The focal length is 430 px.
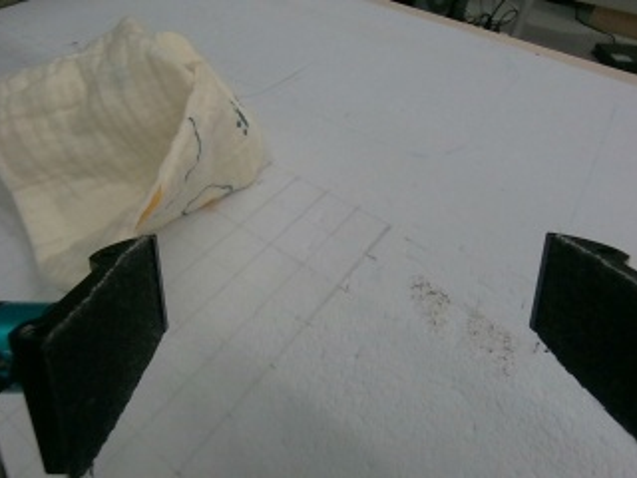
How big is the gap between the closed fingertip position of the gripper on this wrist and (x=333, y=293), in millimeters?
79

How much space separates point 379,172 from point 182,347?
0.145 m

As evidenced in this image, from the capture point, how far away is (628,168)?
27.0cm

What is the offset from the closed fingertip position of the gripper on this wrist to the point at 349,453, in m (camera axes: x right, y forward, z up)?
(0.006, 0.034, -0.064)

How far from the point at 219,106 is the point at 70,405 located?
15.3 cm

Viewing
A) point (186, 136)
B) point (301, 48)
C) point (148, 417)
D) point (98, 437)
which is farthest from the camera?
point (301, 48)

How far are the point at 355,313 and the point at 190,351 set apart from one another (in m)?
0.069

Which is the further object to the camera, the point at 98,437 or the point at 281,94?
the point at 281,94

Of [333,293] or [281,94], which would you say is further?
[281,94]

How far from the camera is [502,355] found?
0.176m

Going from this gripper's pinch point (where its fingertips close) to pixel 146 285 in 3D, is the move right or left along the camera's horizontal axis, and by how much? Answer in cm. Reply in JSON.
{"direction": "left", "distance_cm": 4.0}

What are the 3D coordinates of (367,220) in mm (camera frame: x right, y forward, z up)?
(25, 222, 10)

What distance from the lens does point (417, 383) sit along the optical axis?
0.165 meters

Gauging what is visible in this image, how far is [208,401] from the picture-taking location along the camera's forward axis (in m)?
0.154

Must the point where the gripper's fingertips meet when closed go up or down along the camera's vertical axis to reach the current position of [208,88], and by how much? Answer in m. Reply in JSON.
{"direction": "up", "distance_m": 0.074}

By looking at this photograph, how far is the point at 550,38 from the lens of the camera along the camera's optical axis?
2.021 meters

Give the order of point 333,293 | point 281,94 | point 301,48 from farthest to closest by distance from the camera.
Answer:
1. point 301,48
2. point 281,94
3. point 333,293

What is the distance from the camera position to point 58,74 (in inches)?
7.82

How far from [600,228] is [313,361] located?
17.1 cm

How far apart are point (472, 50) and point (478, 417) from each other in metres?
0.313

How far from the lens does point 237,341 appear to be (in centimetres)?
17.1

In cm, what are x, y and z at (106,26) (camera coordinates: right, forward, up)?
(-17.9, 35.5, 17.9)

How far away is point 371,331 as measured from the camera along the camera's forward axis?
0.586ft

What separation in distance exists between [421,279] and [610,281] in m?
0.121

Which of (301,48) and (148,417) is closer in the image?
(148,417)

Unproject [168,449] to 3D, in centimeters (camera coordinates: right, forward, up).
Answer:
(-5.0, 14.2, -7.0)

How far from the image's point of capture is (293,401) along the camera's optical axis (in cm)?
15.6
